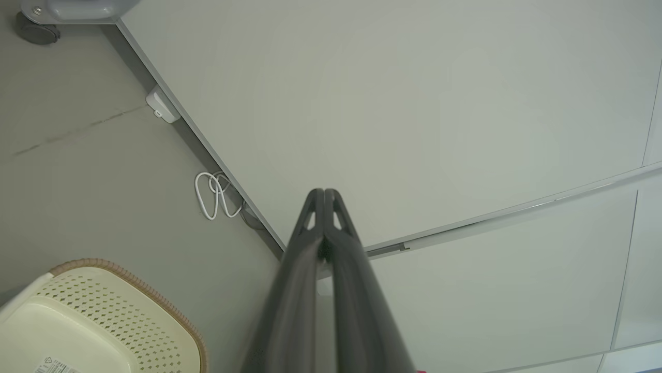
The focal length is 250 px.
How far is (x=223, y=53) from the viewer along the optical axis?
62.5cm

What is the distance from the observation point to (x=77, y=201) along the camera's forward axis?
459mm

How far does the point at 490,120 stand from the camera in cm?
67.5

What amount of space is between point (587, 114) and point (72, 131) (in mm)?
1227

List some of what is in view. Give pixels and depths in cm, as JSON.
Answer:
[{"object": "basket", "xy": [103, 316], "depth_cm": 39.8}]

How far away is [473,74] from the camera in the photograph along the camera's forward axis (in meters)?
0.62

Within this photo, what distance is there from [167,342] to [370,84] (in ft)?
2.26

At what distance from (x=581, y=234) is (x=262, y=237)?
115.2 cm

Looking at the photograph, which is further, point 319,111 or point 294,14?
point 319,111

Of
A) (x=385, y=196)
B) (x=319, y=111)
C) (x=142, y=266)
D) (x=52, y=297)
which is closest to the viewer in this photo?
(x=52, y=297)

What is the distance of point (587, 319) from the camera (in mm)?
1090

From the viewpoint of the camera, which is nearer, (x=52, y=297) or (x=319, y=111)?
(x=52, y=297)

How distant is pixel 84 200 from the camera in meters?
0.47

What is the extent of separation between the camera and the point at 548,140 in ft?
2.27

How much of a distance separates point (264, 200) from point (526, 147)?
0.82m

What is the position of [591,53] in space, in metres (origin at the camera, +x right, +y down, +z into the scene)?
(0.629, -0.304, 0.573)

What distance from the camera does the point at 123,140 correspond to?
58.7 centimetres

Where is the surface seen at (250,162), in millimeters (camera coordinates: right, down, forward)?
(-249, -50, 783)
